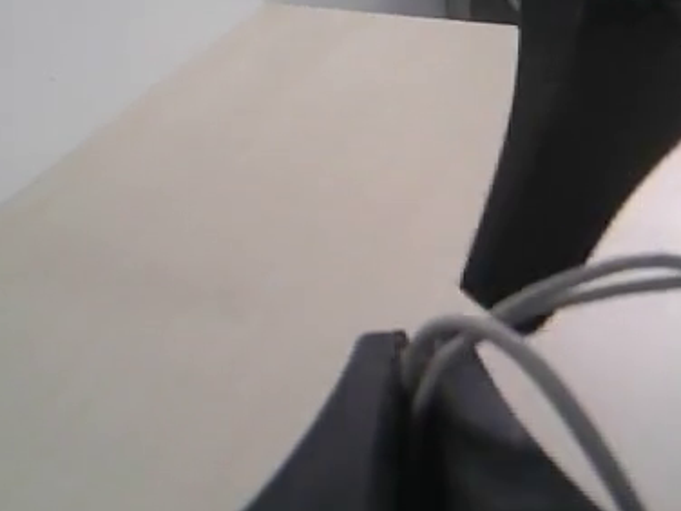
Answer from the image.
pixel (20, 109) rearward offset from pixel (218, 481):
251 mm
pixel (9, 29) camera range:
751 mm
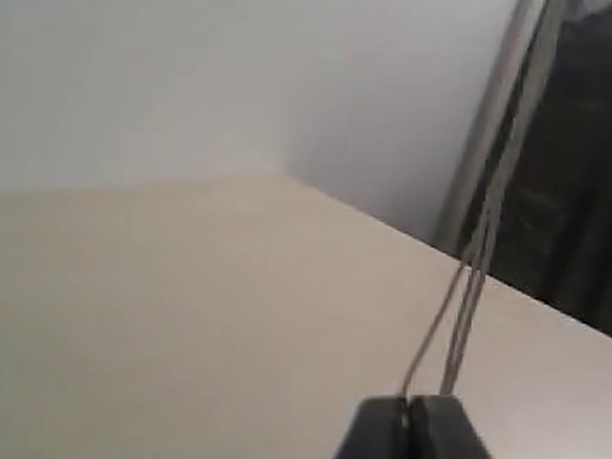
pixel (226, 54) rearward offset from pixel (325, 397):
351 mm
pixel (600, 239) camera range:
2786 mm
